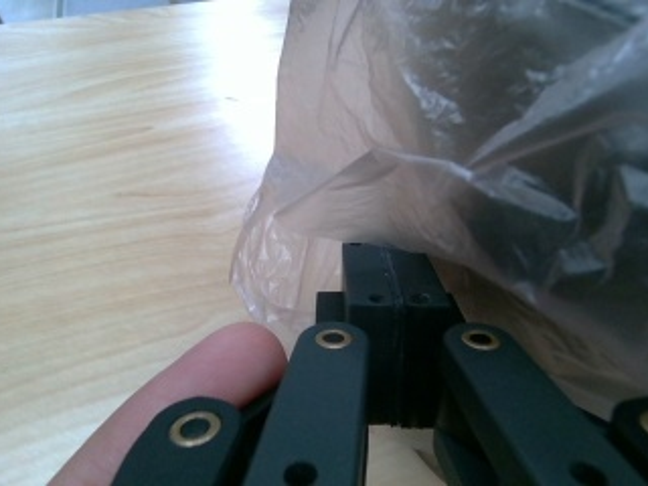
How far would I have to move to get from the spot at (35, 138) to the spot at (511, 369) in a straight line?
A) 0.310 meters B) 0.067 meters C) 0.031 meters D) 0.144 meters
A)
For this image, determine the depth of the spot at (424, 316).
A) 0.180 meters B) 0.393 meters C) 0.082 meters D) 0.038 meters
C)
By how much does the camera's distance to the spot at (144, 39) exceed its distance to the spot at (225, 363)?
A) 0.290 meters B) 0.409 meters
A)
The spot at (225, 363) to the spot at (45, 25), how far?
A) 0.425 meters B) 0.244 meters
A)
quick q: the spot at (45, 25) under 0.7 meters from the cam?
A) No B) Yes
B)
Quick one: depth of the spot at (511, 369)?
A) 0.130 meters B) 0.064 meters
B)
